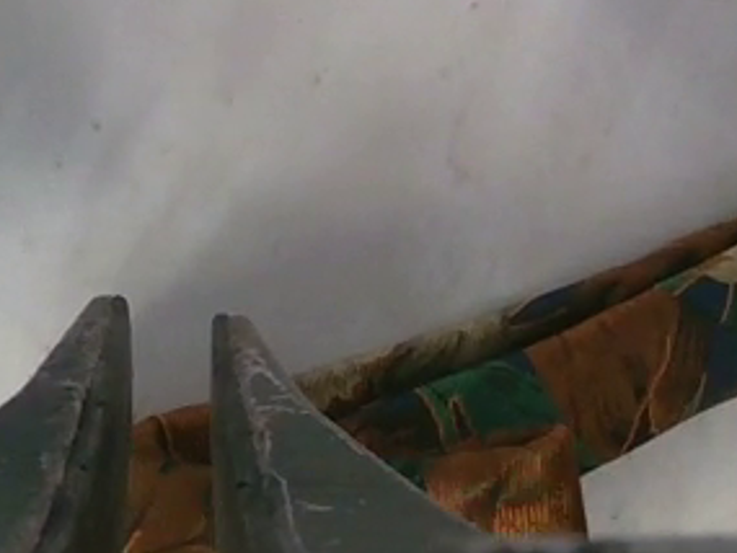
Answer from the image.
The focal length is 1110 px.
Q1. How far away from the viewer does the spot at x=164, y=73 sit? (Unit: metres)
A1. About 0.167 metres from the camera.

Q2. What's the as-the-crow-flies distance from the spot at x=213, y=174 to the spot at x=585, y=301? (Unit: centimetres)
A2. They're about 8.8 centimetres apart.

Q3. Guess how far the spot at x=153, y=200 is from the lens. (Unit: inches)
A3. Estimated at 6.8 inches.

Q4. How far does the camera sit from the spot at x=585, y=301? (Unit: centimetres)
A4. Estimated at 23.0 centimetres.

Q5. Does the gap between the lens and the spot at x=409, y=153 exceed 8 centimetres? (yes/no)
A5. Yes

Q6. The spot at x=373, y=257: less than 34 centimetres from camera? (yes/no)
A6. Yes

